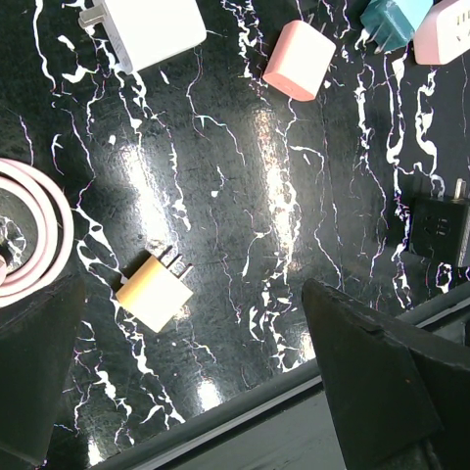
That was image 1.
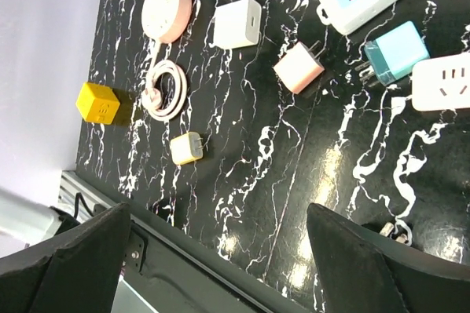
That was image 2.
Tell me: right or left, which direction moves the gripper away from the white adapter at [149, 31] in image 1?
right
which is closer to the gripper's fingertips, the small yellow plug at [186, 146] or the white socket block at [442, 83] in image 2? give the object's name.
the white socket block
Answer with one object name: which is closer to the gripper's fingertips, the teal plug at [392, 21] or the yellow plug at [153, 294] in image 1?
the yellow plug
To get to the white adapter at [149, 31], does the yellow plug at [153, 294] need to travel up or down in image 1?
up
